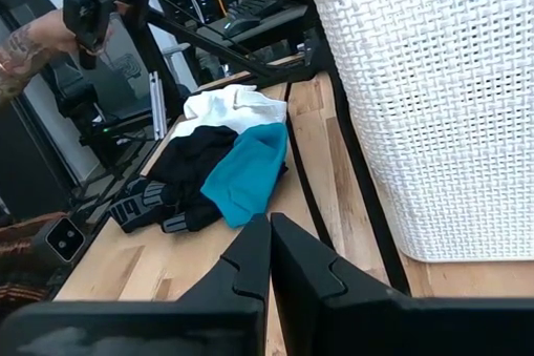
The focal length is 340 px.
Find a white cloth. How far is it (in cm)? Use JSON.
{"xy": [235, 107], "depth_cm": 54.2}
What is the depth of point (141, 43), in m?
0.683
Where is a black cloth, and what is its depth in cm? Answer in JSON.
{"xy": [163, 200], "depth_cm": 39.3}
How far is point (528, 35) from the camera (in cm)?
14.1
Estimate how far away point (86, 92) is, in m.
0.778
